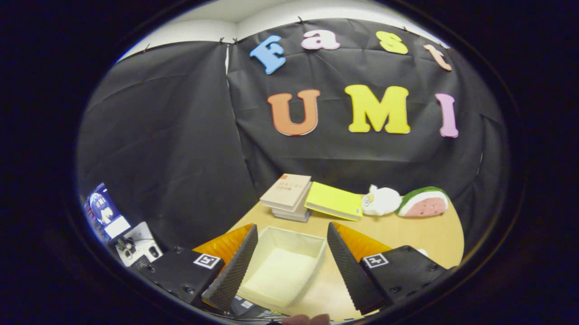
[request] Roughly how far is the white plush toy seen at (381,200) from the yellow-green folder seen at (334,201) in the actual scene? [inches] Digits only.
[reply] 8.4
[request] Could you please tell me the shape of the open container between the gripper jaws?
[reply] Roughly rectangular
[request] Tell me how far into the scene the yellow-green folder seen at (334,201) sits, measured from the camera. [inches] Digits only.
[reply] 24.0
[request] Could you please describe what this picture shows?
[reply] A fisheye view shows a two-jawed gripper over a table with various objects on it, in front of a black curtain decorated with colourful letters.
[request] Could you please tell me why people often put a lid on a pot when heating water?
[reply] A lid keeps heat in, so the water boils sooner.
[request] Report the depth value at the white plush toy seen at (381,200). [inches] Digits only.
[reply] 20.8
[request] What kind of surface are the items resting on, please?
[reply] They are resting on a light wood-coloured table.
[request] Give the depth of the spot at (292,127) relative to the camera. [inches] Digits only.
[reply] 32.2
